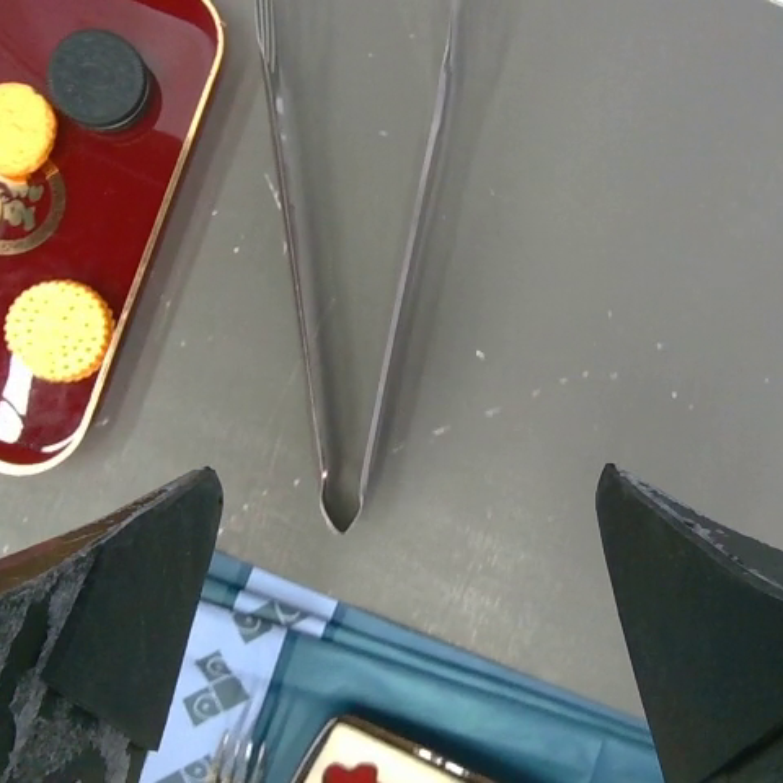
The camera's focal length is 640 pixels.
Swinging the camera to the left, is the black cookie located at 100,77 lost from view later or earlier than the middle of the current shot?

later

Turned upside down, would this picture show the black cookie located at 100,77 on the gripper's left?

no

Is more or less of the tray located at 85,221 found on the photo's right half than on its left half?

less

